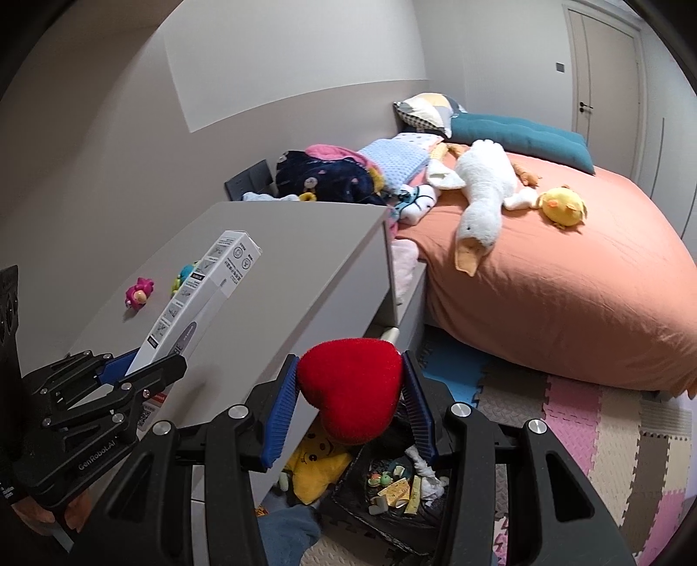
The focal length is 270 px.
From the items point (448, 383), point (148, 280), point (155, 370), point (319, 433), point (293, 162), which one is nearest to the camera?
point (155, 370)

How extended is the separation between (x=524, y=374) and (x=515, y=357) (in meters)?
0.11

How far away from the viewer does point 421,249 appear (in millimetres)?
797

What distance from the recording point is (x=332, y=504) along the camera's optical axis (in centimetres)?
66.7

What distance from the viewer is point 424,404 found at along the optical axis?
7.9 centimetres

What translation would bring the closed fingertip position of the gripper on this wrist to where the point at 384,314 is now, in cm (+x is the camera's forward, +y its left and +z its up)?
(47.9, -7.7, -0.9)

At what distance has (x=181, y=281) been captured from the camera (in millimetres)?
350

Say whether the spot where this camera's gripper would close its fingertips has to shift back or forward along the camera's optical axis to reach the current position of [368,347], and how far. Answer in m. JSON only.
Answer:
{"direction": "back", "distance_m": 0.019}

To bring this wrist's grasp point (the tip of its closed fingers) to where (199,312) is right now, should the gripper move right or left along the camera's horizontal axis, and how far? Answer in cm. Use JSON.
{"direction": "left", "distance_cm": 10.1}

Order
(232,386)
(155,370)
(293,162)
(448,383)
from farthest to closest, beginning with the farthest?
1. (448,383)
2. (293,162)
3. (232,386)
4. (155,370)

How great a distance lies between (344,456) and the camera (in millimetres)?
743

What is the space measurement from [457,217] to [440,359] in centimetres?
55.1

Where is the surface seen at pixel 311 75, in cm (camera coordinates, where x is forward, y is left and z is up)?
(78.0, 15.1, 85.6)

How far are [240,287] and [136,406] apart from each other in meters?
0.26

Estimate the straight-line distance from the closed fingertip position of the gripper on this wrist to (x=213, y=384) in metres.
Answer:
0.19

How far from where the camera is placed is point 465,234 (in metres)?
0.70

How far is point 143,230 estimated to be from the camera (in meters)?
0.47

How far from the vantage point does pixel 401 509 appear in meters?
0.61

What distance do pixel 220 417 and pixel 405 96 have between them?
217.8 centimetres

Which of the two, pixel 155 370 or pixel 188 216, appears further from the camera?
pixel 188 216

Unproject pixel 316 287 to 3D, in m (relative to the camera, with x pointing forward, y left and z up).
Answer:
(0.318, 0.040, 0.008)

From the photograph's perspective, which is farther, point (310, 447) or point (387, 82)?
point (387, 82)

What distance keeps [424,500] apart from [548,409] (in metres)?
0.56

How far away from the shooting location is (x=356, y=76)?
3.354ft

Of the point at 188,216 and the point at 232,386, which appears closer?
the point at 232,386

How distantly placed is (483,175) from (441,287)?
47.6 cm

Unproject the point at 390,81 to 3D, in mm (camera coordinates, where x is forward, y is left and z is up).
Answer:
(1320, -262, 1381)
